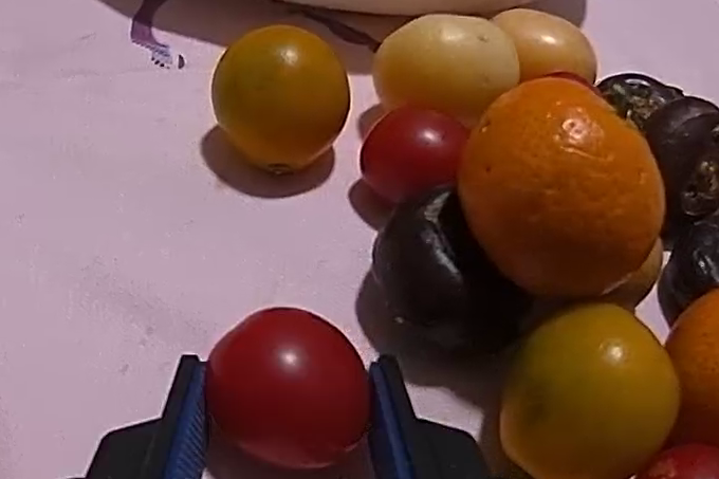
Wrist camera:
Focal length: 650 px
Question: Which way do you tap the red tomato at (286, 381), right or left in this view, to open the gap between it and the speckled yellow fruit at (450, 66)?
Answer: left

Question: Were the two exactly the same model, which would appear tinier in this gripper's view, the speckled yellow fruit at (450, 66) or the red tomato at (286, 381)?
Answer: the speckled yellow fruit

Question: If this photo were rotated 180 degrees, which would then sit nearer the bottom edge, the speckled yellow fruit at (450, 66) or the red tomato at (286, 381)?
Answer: the speckled yellow fruit

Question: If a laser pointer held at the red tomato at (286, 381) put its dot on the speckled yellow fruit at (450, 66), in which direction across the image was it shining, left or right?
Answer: right

